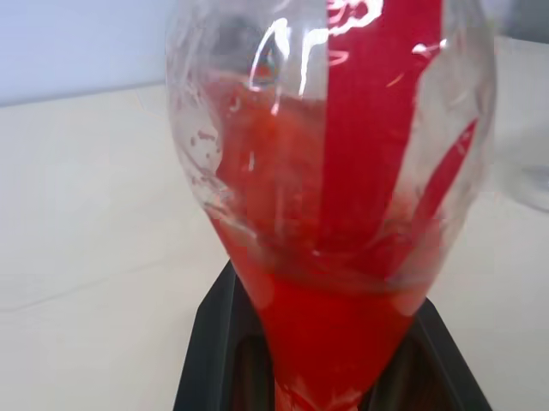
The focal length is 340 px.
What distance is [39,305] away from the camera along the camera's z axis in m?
0.19

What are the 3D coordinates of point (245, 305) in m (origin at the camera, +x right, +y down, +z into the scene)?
(-0.006, 0.020, 0.067)

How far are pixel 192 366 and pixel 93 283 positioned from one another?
0.17m

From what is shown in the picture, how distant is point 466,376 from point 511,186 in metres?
0.26

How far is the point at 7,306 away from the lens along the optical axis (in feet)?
0.61

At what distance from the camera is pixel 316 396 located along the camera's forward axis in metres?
0.07

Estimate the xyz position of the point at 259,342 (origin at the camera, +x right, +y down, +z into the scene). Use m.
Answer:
(-0.003, 0.025, 0.063)

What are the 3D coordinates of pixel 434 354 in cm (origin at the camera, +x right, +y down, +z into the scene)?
(2.9, 2.7, 6.2)

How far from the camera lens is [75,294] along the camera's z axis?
19.2cm

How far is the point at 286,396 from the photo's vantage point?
0.07m

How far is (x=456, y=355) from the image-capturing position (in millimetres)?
63

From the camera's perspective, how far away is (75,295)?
7.53 inches

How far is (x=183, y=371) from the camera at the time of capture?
0.186ft

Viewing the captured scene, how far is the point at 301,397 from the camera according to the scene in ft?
0.21
